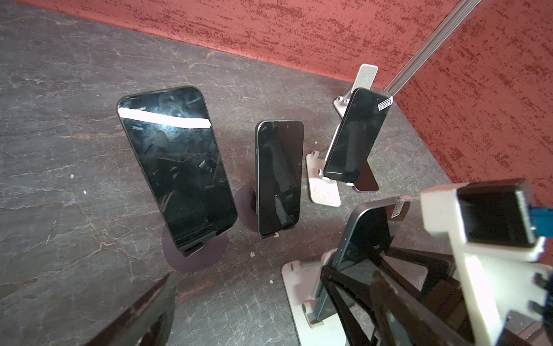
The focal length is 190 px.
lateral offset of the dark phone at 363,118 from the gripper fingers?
The horizontal offset in the image from the tool tip to the dark phone at 363,118 is 5.7 in to the right.

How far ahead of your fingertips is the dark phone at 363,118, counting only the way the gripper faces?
The dark phone at 363,118 lies ahead of the gripper tips, along the gripper axis, by 10.1 in.

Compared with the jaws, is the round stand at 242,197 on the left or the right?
The round stand at 242,197 lies to the gripper's left.

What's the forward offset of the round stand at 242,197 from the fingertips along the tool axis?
The axial distance from the jaws to the round stand at 242,197 is 8.2 in.

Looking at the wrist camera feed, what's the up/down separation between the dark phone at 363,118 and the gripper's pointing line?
Measured in the wrist cam image, the dark phone at 363,118's vertical distance from the end effector's aim line is 0.7 in up.

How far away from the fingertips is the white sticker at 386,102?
The distance separating the white sticker at 386,102 from the fingertips is 12.7 in.

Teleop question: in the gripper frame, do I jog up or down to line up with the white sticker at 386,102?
To aim directly at the white sticker at 386,102, the end effector must shift, in its own frame, up.

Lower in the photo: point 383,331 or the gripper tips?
In the photo, point 383,331 appears lower than the gripper tips.

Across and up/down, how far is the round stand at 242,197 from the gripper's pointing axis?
The in-plane displacement from the gripper axis to the round stand at 242,197 amounts to 2.1 in to the left and 3.8 in down.

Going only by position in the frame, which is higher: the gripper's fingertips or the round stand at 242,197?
The round stand at 242,197 is higher in the frame.

